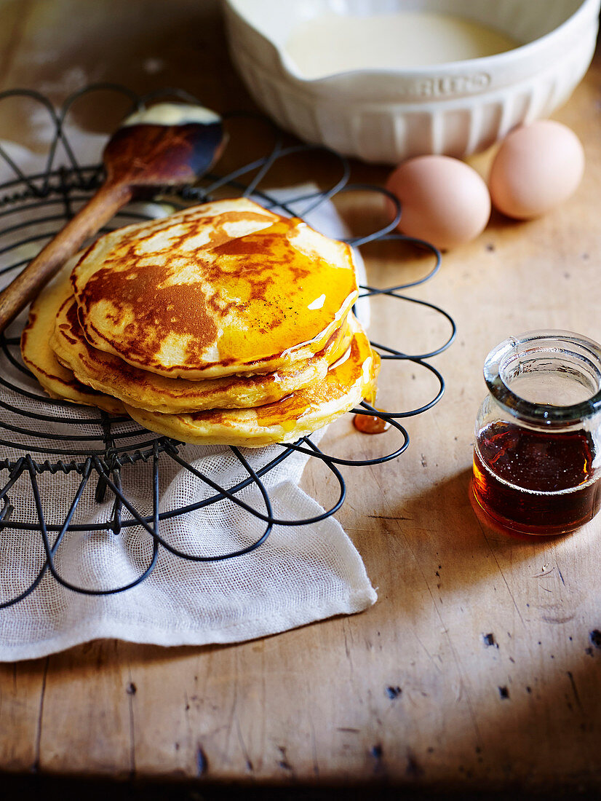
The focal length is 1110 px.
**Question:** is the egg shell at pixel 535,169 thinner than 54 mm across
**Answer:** Yes.

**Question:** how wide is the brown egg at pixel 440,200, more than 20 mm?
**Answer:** Yes.

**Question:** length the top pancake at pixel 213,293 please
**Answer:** About 112 mm.

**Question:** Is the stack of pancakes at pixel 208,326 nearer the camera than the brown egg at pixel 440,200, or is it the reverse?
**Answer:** The stack of pancakes.

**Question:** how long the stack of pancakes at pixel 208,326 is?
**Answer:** About 135 mm.

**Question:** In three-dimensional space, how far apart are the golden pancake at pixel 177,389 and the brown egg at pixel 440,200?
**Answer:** About 188 mm.

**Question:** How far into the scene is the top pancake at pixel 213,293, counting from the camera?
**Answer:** About 444 mm.

